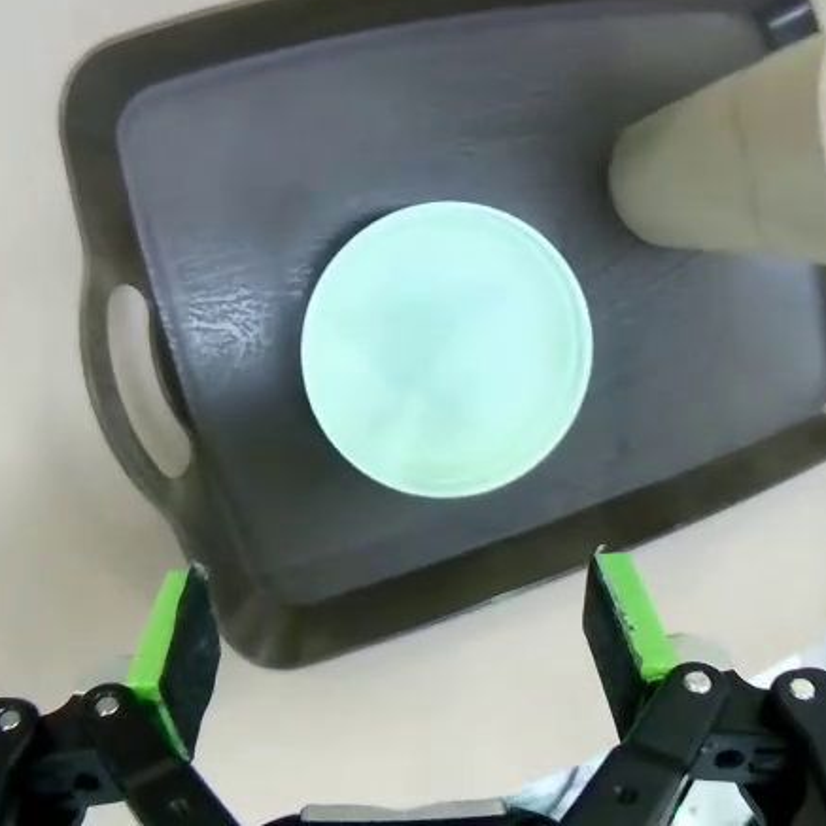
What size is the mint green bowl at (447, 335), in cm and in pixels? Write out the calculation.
True size: about 11.2 cm
Edges: (447, 203), (447, 496)
Apparent size = 496 - 203 = 293 px
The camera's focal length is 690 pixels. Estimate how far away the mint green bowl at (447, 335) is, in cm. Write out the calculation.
Distance from the camera = focal length * true size / apparent size = 690 * 11.2 / 293 = 26.4 cm
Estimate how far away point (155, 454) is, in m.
0.289
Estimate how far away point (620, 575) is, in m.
0.126
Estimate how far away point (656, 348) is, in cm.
34.0
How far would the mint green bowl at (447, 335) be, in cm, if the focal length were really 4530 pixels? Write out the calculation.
Distance from the camera = focal length * true size / apparent size = 4530 * 11.2 / 293 = 173.2 cm
